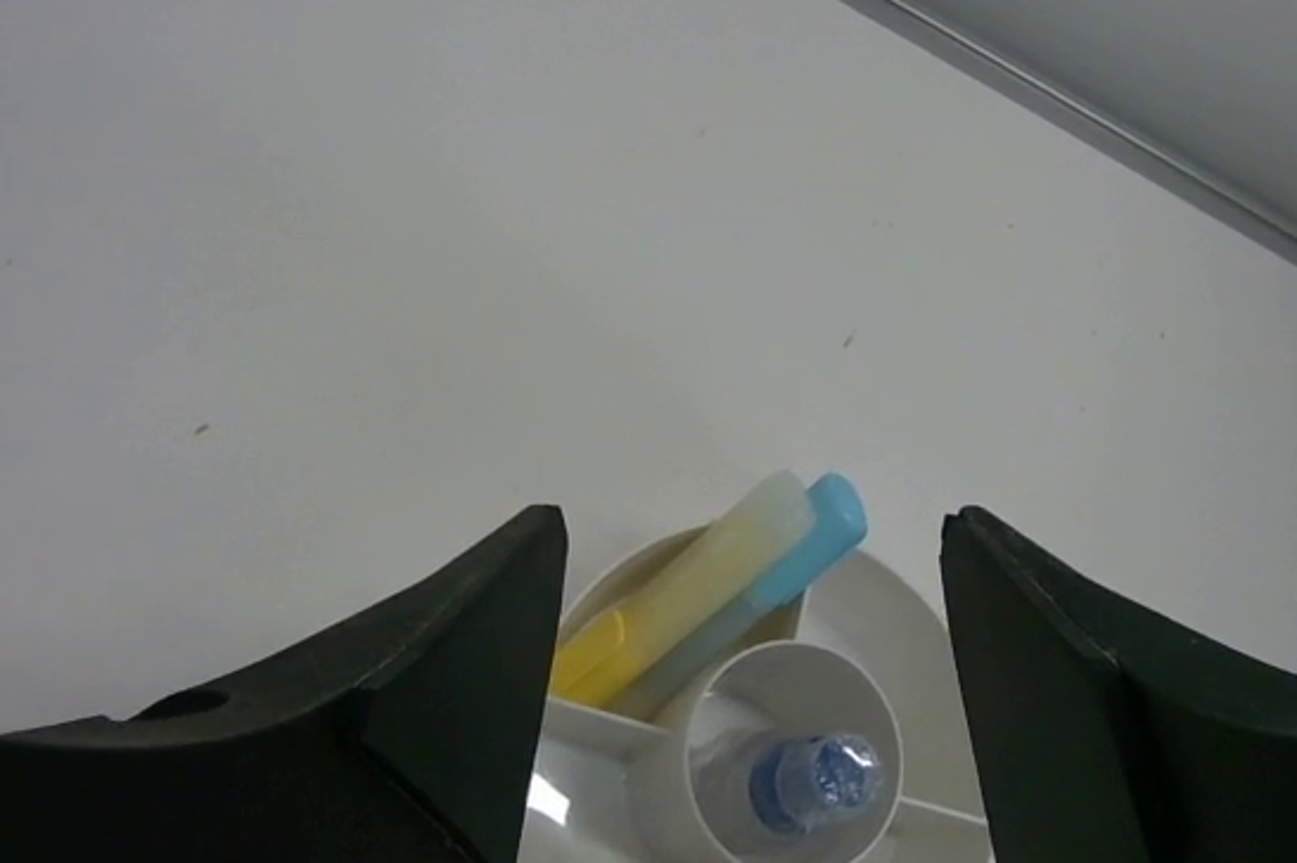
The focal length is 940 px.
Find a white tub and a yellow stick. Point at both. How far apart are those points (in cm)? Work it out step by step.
White tub: at (914, 610), depth ≈ 30.8 cm
Yellow stick: at (669, 622), depth ≈ 28.6 cm
Gap in the image plane ≈ 7.8 cm
Depth gap = 30.8 − 28.6 = 2.2 cm
Total distance = √(gap in the image plane² + depth gap²) = √(7.8² + 2.2²) = 8.1 cm
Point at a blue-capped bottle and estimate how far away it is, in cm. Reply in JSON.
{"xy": [809, 776], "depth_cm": 21.6}
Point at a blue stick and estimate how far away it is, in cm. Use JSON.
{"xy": [826, 525], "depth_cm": 27.6}
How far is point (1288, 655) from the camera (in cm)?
45.8
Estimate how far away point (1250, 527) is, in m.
0.484
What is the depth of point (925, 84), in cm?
55.0
